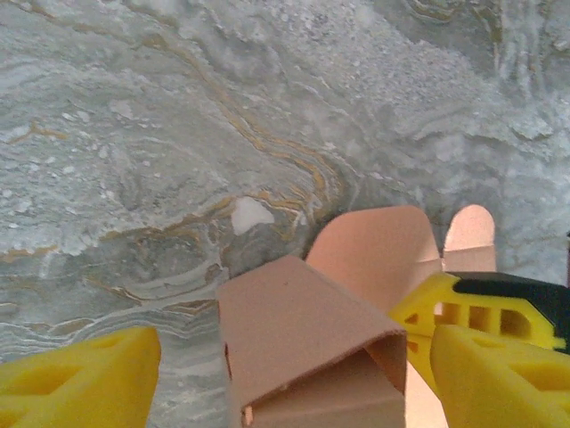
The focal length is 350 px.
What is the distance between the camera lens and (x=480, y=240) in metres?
0.229

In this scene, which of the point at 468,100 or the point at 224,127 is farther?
the point at 468,100

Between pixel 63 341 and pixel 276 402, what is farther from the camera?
pixel 63 341

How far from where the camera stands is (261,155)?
0.583 ft

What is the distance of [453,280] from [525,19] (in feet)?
0.662

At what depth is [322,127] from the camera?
0.188 metres

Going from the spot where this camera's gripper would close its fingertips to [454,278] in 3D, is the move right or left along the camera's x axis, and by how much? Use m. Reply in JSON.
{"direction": "right", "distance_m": 0.069}

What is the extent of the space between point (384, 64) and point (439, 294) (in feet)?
0.427

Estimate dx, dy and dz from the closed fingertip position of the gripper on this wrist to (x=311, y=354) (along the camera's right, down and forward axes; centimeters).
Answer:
(0.4, 0.1, -0.2)

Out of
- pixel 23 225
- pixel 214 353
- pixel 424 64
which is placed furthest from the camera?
pixel 424 64

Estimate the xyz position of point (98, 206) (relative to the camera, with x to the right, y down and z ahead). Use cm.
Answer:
(-8.5, -0.4, 15.4)

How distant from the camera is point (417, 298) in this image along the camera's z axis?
0.154 metres

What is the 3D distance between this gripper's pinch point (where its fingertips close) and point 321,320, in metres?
0.017

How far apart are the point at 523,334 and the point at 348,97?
137mm

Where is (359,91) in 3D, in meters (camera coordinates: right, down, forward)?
(0.039, -0.068, 0.194)

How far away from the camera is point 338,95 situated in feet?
0.623

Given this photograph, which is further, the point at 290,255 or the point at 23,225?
the point at 290,255

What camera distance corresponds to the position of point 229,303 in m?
0.143

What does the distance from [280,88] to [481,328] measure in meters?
0.143

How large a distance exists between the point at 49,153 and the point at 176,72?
0.065 meters

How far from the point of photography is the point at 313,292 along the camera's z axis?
0.428 feet

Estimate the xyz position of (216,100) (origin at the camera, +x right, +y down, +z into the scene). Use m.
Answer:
(-0.035, -0.055, 0.169)

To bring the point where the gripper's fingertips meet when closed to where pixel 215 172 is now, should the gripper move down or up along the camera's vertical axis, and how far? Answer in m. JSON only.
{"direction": "up", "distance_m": 0.055}

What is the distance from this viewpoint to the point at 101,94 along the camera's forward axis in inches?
5.98

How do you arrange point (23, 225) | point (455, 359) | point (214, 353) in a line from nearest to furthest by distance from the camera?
point (455, 359), point (23, 225), point (214, 353)

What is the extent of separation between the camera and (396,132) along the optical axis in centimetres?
20.4

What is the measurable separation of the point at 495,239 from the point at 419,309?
12.2cm
